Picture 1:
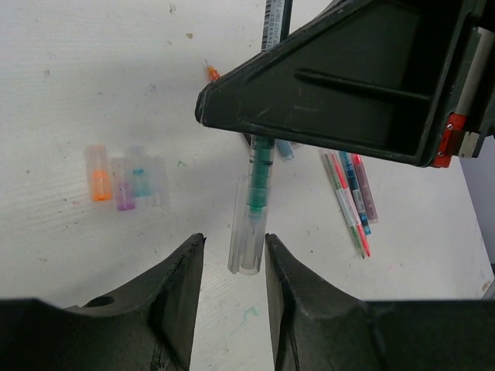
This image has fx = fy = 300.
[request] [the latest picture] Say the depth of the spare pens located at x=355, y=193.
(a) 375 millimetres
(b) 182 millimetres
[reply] (a)
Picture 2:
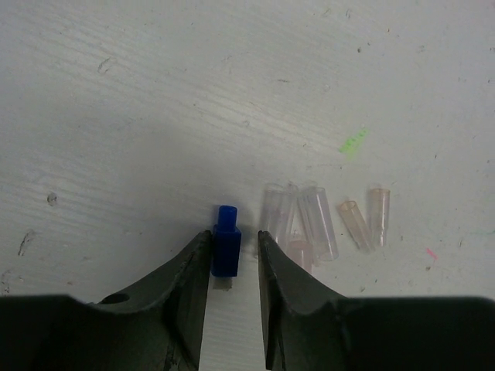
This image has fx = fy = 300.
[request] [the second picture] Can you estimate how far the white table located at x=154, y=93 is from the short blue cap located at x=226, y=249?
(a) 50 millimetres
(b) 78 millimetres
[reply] (b)
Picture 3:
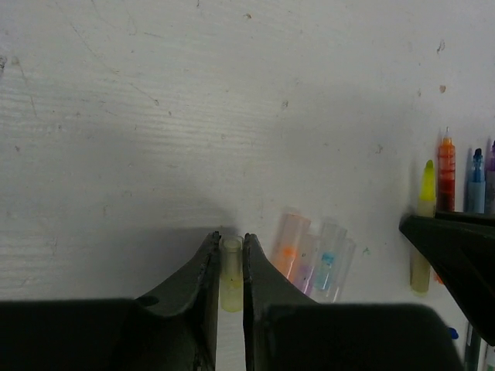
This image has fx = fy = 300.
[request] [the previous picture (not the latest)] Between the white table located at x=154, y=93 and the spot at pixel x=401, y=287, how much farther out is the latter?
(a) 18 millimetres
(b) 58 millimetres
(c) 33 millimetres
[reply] (b)
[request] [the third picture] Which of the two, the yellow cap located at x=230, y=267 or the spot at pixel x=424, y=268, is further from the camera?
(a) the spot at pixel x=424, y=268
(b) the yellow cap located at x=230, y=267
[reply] (a)
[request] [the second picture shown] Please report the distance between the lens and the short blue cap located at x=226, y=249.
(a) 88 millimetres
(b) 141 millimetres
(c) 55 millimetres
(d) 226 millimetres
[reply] (b)
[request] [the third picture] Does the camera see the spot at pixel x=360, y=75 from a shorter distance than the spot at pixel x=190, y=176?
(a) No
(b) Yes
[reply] (a)
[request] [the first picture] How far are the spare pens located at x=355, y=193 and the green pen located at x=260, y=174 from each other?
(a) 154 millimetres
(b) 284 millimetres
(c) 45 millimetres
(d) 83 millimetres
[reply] (b)
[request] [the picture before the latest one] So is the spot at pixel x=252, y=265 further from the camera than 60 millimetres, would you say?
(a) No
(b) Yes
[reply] (b)
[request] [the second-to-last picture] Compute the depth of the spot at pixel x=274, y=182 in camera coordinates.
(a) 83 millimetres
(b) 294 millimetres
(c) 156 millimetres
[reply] (c)
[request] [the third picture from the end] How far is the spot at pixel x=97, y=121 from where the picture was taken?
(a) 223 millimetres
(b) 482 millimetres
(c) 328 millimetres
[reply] (a)
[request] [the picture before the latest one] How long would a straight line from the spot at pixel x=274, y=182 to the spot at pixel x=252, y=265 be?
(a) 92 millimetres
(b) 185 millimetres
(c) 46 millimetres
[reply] (c)
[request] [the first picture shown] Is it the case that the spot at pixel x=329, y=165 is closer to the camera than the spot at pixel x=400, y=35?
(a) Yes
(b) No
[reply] (b)
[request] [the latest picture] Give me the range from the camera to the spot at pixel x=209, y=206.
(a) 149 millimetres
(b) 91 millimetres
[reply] (a)
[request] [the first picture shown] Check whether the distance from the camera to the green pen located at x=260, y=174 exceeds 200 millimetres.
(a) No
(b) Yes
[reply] (a)
